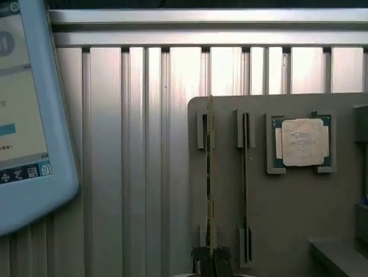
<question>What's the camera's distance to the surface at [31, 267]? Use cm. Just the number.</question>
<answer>30.9</answer>
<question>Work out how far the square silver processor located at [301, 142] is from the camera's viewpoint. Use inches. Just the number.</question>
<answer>10.9</answer>
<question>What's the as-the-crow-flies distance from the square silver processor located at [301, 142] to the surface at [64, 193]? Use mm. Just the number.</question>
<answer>221</answer>
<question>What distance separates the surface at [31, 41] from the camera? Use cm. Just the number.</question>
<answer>28.0</answer>
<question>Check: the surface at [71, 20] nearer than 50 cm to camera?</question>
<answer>Yes</answer>
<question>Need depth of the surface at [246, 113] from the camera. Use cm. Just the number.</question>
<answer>27.1</answer>
